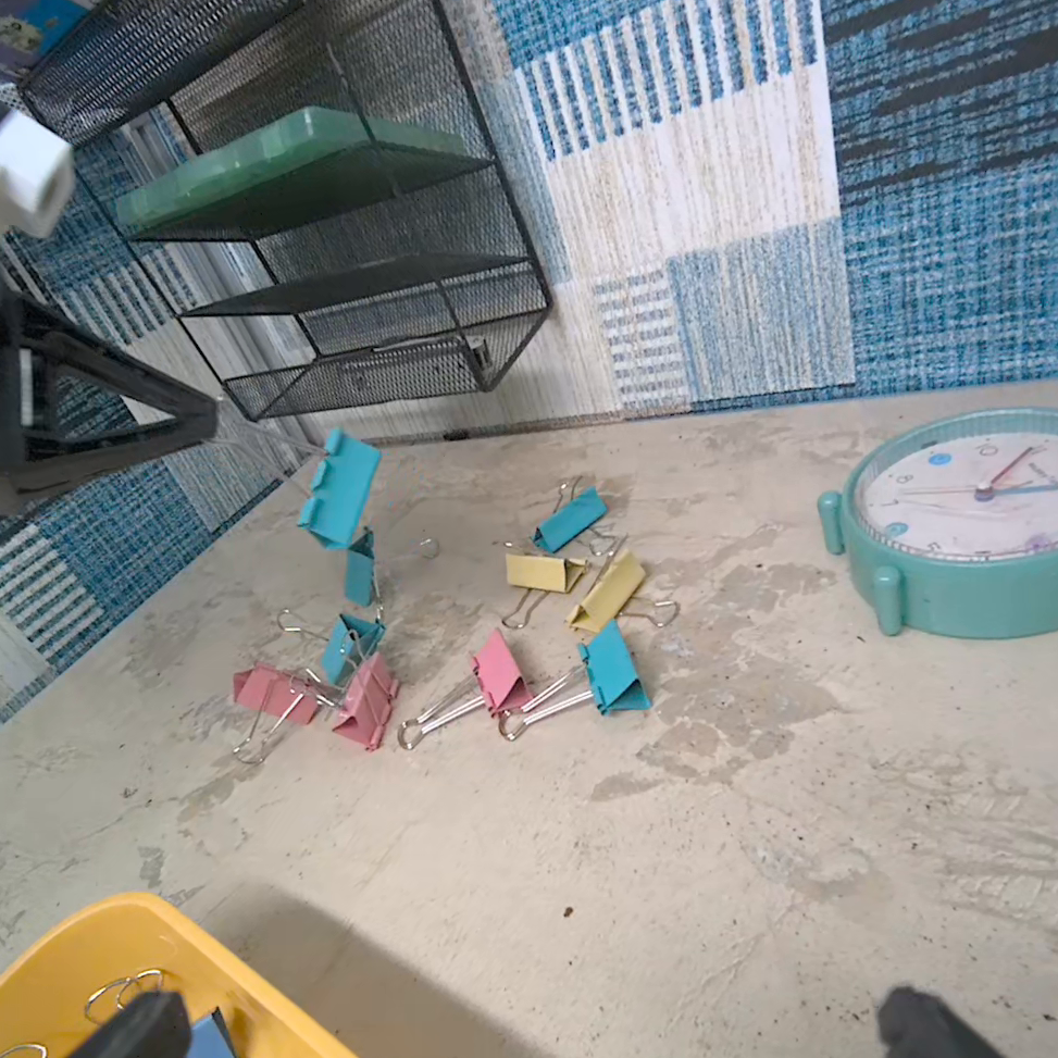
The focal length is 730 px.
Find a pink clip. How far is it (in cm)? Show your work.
Position in the image: (373, 691)
Endpoints: (355, 741), (384, 663)
Size in the image = √((384 − 355)² + (741 − 663)²) = 83 px
Real size ≈ 4.7 cm
Distance from the camera = focal length × real size ÷ size in the image = 730 × 4.7 ÷ 83 = 41.3 cm
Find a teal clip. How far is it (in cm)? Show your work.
Position in the image: (583, 509)
Endpoints: (537, 546), (600, 498)
Size in the image = √((600 − 537)² + (546 − 498)²) = 79 px
Real size ≈ 5.6 cm
Distance from the camera = focal length × real size ÷ size in the image = 730 × 5.6 ÷ 79 = 51.7 cm
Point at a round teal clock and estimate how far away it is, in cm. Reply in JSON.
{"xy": [990, 523], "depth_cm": 33.2}
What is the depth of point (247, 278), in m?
0.793
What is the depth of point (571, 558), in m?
0.505
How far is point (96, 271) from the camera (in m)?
0.732
